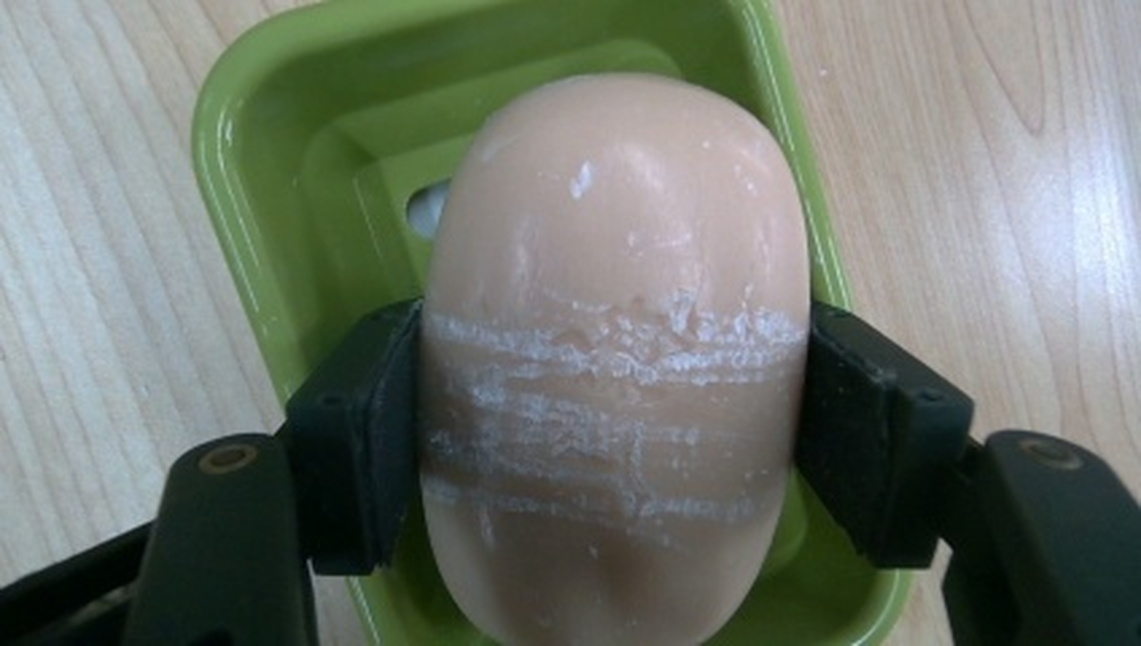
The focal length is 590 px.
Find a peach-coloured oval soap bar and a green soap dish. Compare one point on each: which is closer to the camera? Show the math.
Peach-coloured oval soap bar: pixel (614, 302), depth: about 7.3 cm
Green soap dish: pixel (353, 90), depth: about 10.1 cm
Depths: 7.3 < 10.1
Closer: peach-coloured oval soap bar
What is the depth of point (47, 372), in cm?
11.5
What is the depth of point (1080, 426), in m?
0.145
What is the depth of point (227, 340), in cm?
11.9
